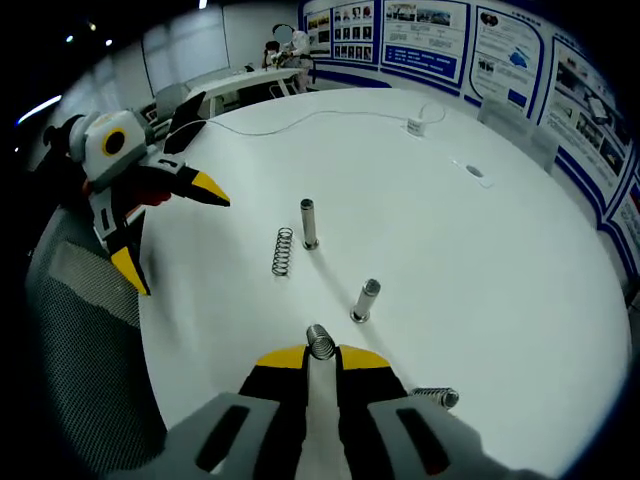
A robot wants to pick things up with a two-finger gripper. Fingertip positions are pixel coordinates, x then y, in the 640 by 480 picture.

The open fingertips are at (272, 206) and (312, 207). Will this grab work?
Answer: No

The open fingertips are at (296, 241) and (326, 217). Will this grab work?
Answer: Yes

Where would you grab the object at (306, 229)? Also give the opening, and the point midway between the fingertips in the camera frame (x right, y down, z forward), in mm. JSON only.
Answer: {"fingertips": [[287, 225], [332, 229]], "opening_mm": 44, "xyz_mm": [-13, -19, 201]}

